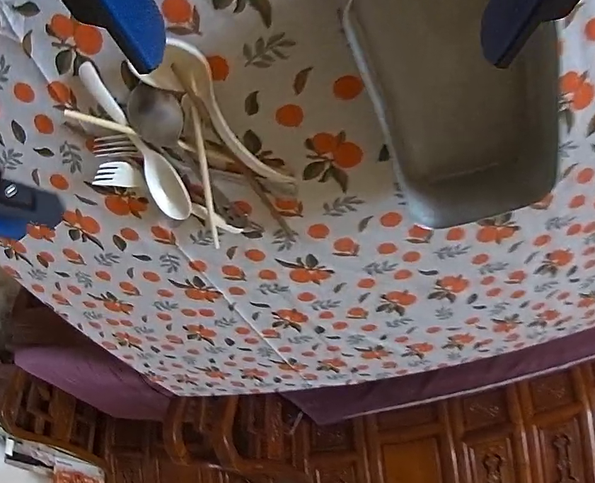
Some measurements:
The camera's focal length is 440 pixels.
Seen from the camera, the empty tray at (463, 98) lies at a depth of 11.7 inches.
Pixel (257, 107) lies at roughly 12.3 inches from the camera.
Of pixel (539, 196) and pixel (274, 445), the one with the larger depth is pixel (274, 445).
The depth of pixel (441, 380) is 42.5 inches.
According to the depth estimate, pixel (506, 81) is 11.1 inches from the camera.
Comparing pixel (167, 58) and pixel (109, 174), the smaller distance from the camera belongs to pixel (167, 58).
